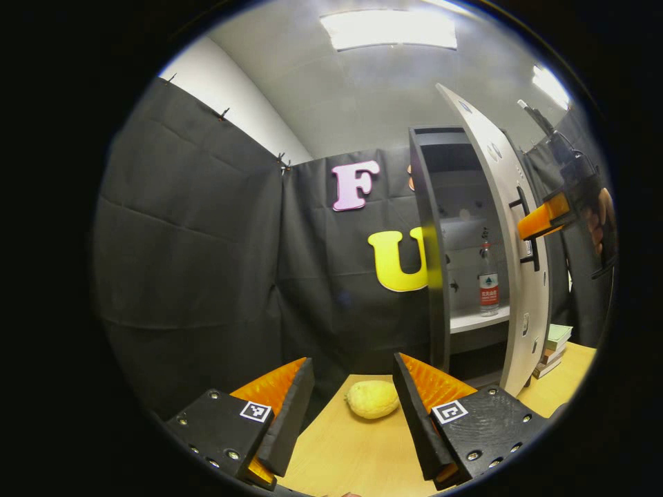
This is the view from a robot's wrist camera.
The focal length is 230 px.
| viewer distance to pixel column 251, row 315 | 94.2 cm. |
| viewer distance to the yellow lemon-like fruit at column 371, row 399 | 49.0 cm. |
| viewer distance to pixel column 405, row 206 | 105.1 cm. |
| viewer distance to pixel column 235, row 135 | 105.2 cm. |
